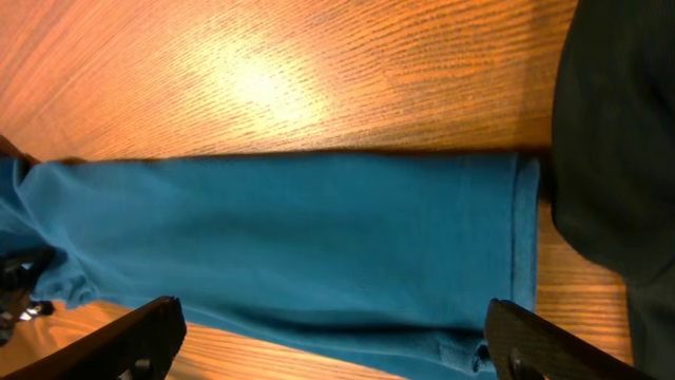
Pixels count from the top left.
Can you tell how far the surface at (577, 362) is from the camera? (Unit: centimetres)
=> That's 6.2 cm.
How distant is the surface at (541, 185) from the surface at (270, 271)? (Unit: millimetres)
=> Roughly 187 mm in a straight line.
